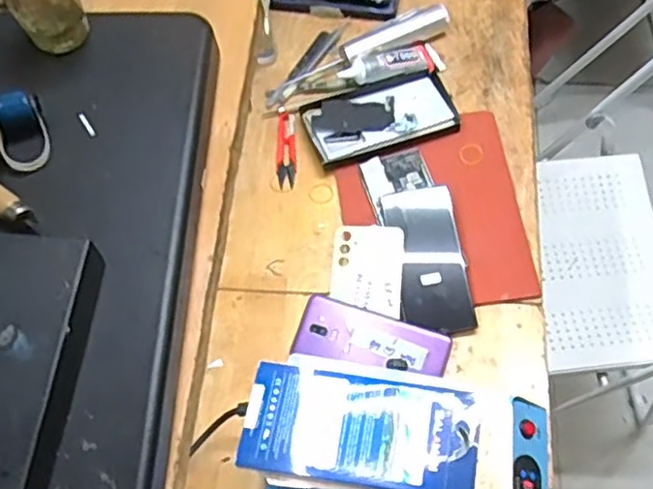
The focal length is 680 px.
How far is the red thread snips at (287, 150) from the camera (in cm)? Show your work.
Opposite edges: (283, 111), (283, 189)
True size ≈ 9.4 cm
Apparent size = 189 − 111 = 78 px
Distance from the camera = focal length × true size / apparent size = 680 × 9.4 / 78 = 81.9 cm
